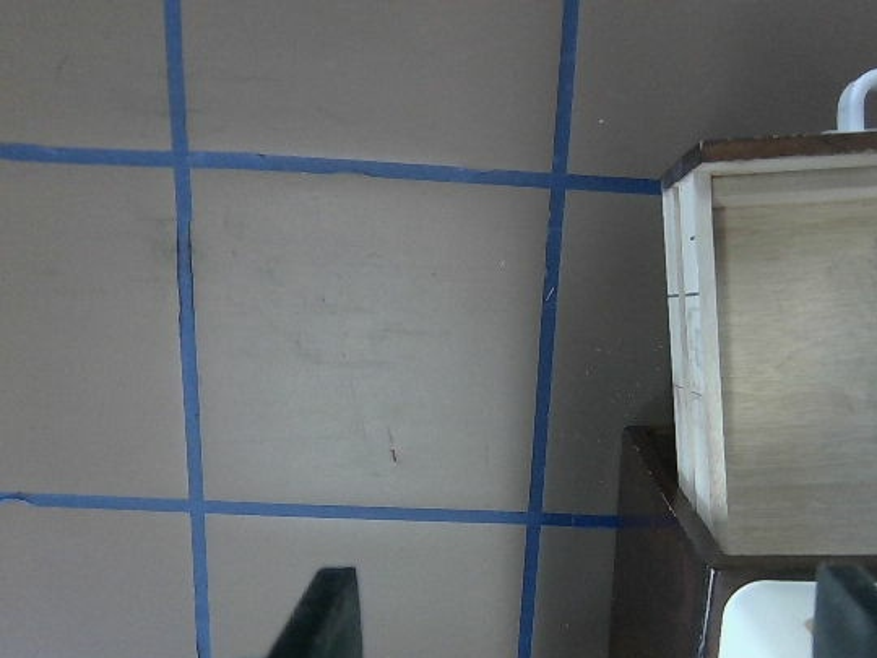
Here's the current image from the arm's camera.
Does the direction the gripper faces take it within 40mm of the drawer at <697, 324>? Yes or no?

No

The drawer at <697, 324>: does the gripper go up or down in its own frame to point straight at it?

Up

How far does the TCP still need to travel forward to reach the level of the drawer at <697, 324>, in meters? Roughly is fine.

0.21m

